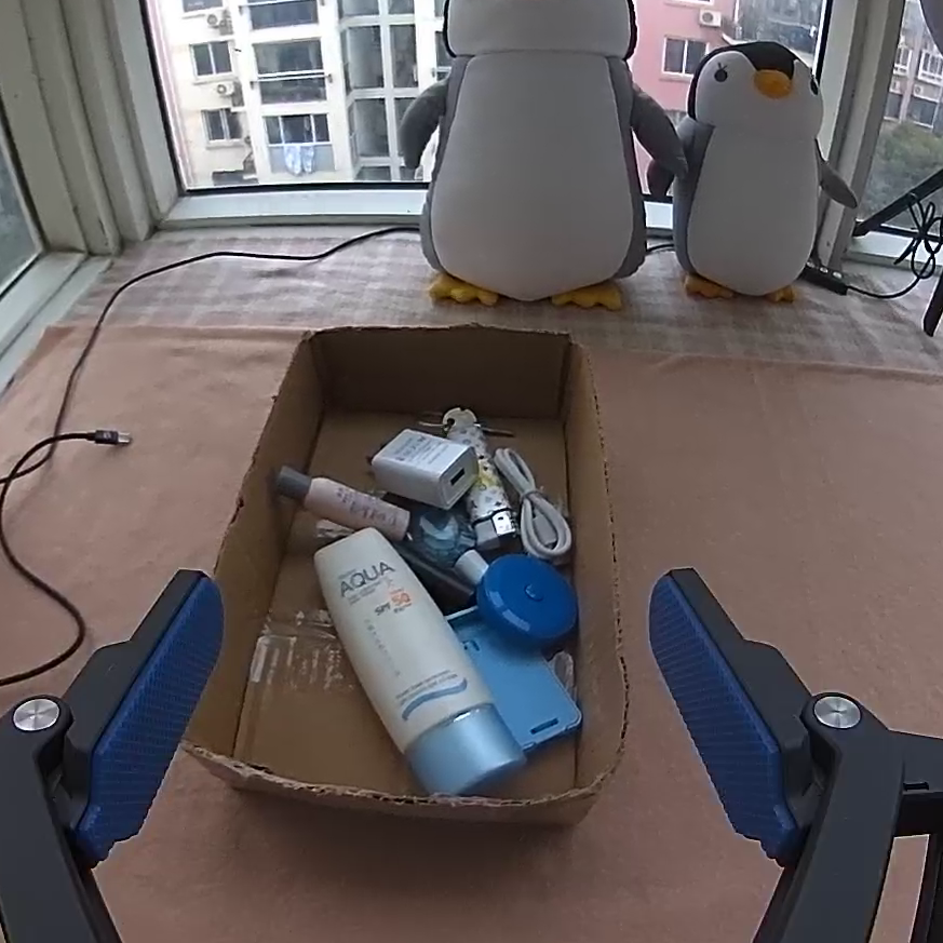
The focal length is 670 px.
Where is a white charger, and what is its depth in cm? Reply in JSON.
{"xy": [428, 468], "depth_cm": 34.4}
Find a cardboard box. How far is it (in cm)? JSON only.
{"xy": [284, 717], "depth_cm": 27.9}
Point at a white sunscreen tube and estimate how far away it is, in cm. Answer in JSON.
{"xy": [416, 673], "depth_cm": 26.4}
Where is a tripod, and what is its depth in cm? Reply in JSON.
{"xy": [908, 200], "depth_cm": 49.4}
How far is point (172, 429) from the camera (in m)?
0.430
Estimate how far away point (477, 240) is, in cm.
49.3
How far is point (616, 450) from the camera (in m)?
0.401
